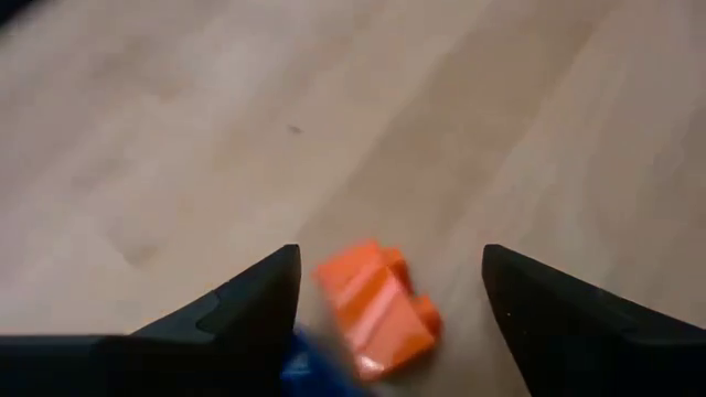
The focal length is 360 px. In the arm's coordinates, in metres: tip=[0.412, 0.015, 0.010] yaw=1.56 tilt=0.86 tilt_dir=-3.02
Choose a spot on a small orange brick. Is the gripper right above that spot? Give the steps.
Small orange brick: at (375, 309)
Where the gripper would land: (389, 264)
Gap right in the image ~ -0.004 m
Gap up in the image ~ -0.015 m
Image right, in the arm's axes = (cos(yaw), sin(yaw)) = (cos(1.56), sin(1.56)) = (0.011, 1.000)
Image up, in the arm's axes = (-sin(yaw), cos(yaw)) = (-1.000, 0.011)
Move = gap right * image right + gap up * image up = -0.004 * (0.011, 1.000) + (-0.015) * (-1.000, 0.011) = (0.015, -0.004) m
Target = tip + move = (0.412, 0.015) + (0.015, -0.004) = (0.427, 0.011) m
Length of the move = sqrt(0.015**2 + (-0.004)**2) = 0.016 m
Lined up (within 0.02 m)? 0.016 < 0.02, so yes
